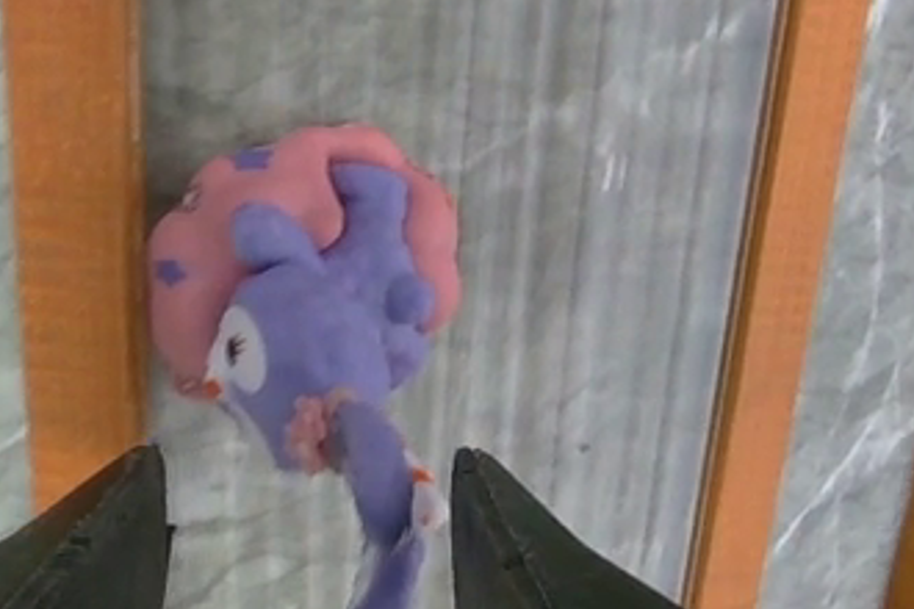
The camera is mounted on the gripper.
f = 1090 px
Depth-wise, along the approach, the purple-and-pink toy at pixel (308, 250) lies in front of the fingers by 1.8 in.
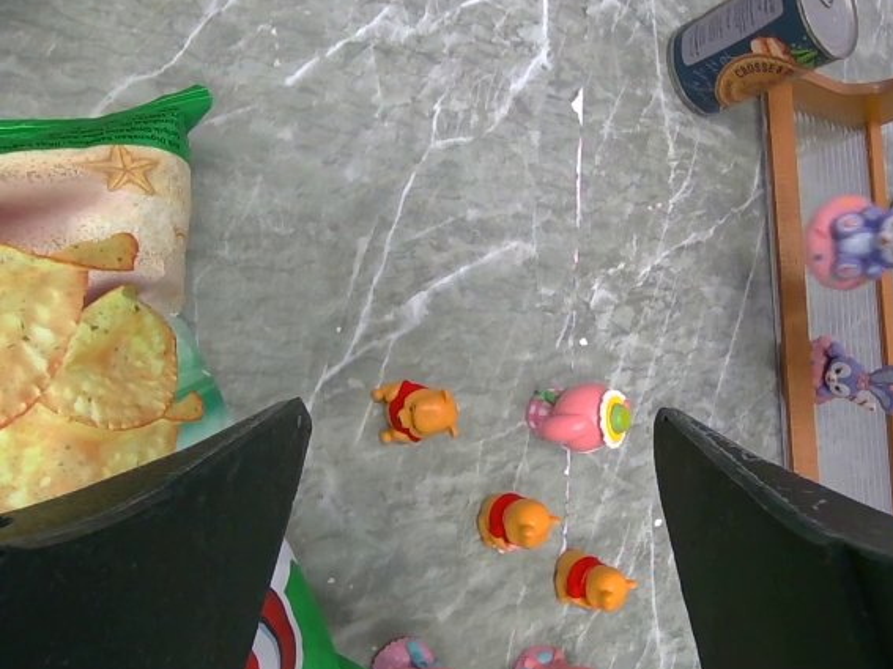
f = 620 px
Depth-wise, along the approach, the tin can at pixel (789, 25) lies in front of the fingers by 13.0 in.
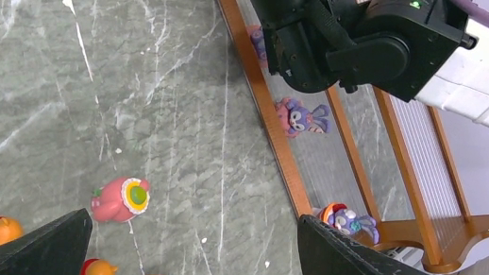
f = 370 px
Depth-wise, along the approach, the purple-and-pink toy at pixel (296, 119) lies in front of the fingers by 12.0 in.
